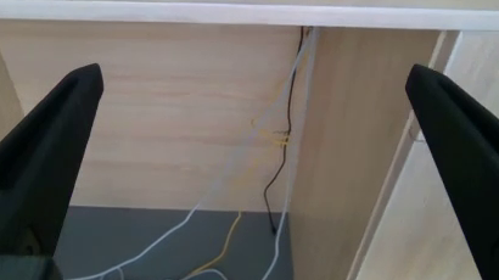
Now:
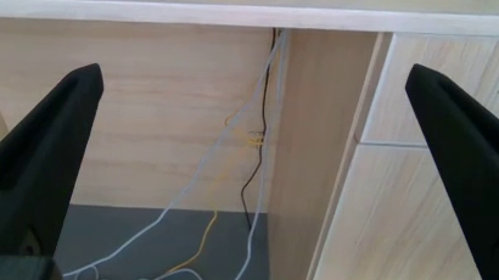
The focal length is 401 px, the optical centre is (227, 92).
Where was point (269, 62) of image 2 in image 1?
[297, 62]
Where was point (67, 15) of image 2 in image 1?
[137, 17]
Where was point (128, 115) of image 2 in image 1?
[153, 116]
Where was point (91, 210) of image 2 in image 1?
[116, 211]
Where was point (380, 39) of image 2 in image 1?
[442, 37]
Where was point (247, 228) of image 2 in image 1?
[271, 228]
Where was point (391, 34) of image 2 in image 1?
[457, 32]
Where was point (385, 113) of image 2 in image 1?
hidden
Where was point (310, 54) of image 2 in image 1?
[348, 53]
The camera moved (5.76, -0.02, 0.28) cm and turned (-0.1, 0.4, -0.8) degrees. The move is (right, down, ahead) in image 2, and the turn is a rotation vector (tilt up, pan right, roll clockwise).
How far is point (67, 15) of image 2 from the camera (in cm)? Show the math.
Same point in image 1: (137, 17)
Lens distortion: small
With the camera's turn undone = (137, 17) rotated by (0.1, -0.4, 0.8) degrees = (135, 15)
Shift in x = 135 − 67 = 68 px
Pixels from centre = 135 − 227 = -92 px
Depth = (focal length × move right − pixels from centre × move ahead) ÷ shift = (401 × 5.76 − (-92) × 0.28) ÷ 68 = (2309.76 − (-25.76)) ÷ 68 = 2335.52 ÷ 68 = 34.3 cm
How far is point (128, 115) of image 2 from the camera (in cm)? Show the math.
Same point in image 1: (153, 116)
Lens distortion: small
With the camera's turn undone = (153, 116) rotated by (0.1, -0.4, 0.8) degrees = (150, 114)
Shift in x = 150 − 128 = 22 px
Pixels from centre = 150 − 227 = -77 px
Depth = (focal length × move right − pixels from centre × move ahead) ÷ shift = (401 × 5.76 − (-77) × 0.28) ÷ 22 = (2309.76 − (-21.56)) ÷ 22 = 2331.32 ÷ 22 = 106.0 cm
